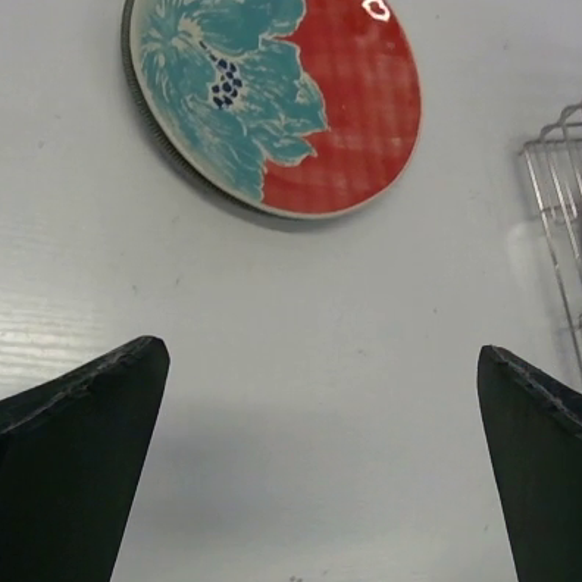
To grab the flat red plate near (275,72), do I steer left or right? left
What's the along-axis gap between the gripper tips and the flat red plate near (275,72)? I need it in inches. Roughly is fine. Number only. 11
